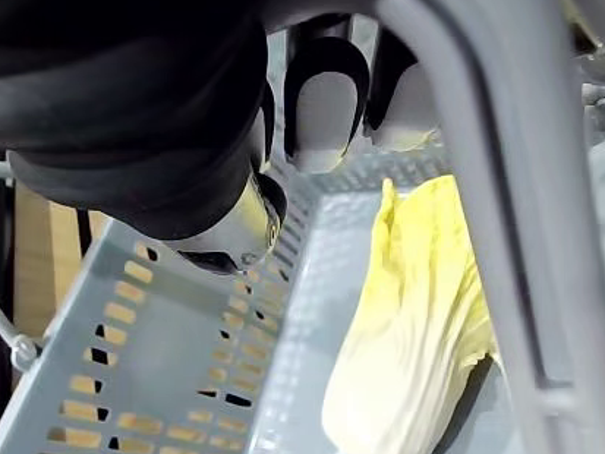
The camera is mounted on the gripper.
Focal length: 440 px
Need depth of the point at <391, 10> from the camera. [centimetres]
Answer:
6.0 cm
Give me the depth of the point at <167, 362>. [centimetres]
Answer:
29.2 cm
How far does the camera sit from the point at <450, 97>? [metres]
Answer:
0.064 m
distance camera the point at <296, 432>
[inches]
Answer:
13.1 in
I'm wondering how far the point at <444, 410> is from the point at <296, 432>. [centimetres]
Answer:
11.5 cm
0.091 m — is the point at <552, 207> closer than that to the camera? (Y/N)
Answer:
Y
